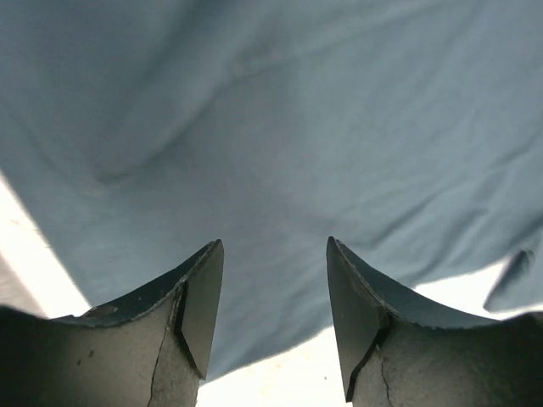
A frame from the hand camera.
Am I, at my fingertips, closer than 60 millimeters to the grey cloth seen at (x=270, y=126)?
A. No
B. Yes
A.
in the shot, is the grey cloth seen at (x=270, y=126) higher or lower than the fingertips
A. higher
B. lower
A.
